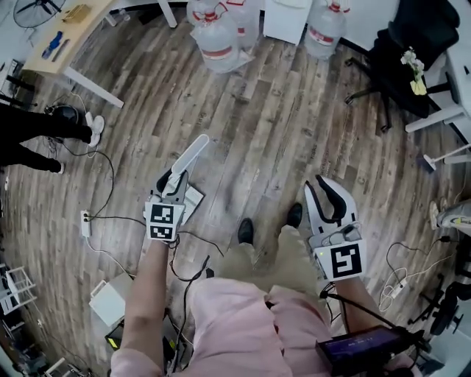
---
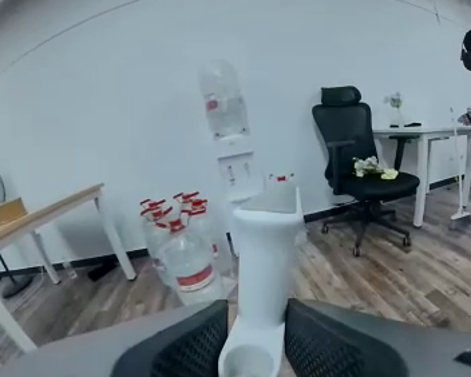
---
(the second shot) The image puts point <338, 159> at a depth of 117 cm.
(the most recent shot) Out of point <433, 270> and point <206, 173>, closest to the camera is point <433, 270>.
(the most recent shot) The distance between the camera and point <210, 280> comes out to 100 cm.
